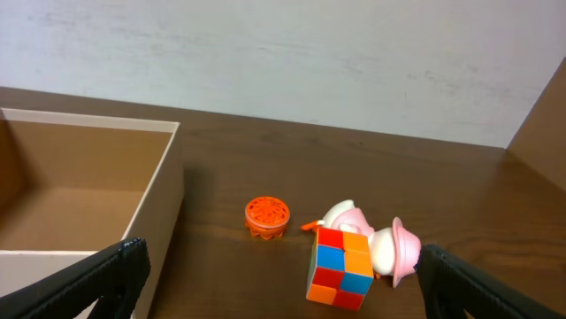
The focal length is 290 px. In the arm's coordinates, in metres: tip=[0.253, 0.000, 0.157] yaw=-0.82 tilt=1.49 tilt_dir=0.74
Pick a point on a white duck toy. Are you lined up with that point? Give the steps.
White duck toy: pixel (393, 243)
Spot straight below the gripper: below the picture
Gap right in the picture ≈ 0.122 m
Gap up in the picture ≈ 0.141 m
Picture right, in the arm's axes = (cos(yaw), sin(yaw)) = (cos(-0.82), sin(-0.82)) = (0.682, -0.731)
Picture up, in the arm's axes = (-sin(yaw), cos(yaw)) = (0.731, 0.682)
Move = gap right · picture right + gap up · picture up = 0.122 · (0.682, -0.731) + 0.141 · (0.731, 0.682) = (0.186, 0.007) m
Goal = tip + move = (0.253, 0.000) + (0.186, 0.007) = (0.439, 0.007) m
Distance to move = √(0.186² + 0.007²) = 0.186 m
Lined up (within 0.02 m)? 0.186 ≥ 0.02, so no
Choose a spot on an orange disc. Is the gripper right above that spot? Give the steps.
Orange disc: pixel (268, 213)
Spot straight below the gripper: below the picture
Gap right in the picture ≈ -0.004 m
Gap up in the picture ≈ 0.192 m
Picture right, in the arm's axes = (cos(yaw), sin(yaw)) = (cos(-0.82), sin(-0.82)) = (0.682, -0.731)
Picture up, in the arm's axes = (-sin(yaw), cos(yaw)) = (0.731, 0.682)
Move = gap right · picture right + gap up · picture up = -0.004 · (0.682, -0.731) + 0.192 · (0.731, 0.682) = (0.138, 0.134) m
Goal = tip + move = (0.253, 0.000) + (0.138, 0.134) = (0.391, 0.134) m
Distance to move = √(0.138² + 0.134²) = 0.192 m
Lined up (within 0.02 m)? 0.192 ≥ 0.02, so no
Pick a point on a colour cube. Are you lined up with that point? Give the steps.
Colour cube: pixel (340, 271)
Spot straight below the gripper: below the picture
Gap right in the picture ≈ 0.060 m
Gap up in the picture ≈ 0.098 m
Picture right, in the arm's axes = (cos(yaw), sin(yaw)) = (cos(-0.82), sin(-0.82)) = (0.682, -0.731)
Picture up, in the arm's axes = (-sin(yaw), cos(yaw)) = (0.731, 0.682)
Move = gap right · picture right + gap up · picture up = 0.060 · (0.682, -0.731) + 0.098 · (0.731, 0.682) = (0.113, 0.023) m
Goal = tip + move = (0.253, 0.000) + (0.113, 0.023) = (0.366, 0.023) m
Distance to move = √(0.113² + 0.023²) = 0.115 m
Lined up (within 0.02 m)? 0.115 ≥ 0.02, so no
